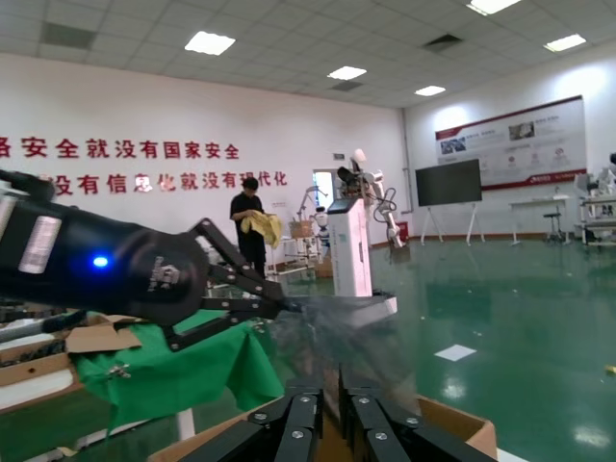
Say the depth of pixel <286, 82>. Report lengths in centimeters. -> It's roughly 638.5 centimeters from the lens.
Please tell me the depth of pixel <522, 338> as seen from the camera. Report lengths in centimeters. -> I'd estimate 282.5 centimeters.
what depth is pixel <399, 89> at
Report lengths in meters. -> 7.146 meters from the camera.
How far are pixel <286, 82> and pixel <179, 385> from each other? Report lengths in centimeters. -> Around 610.9 centimeters.
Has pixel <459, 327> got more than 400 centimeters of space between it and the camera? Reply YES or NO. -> NO
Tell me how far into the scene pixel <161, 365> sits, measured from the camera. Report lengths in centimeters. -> It's about 102.6 centimeters away.
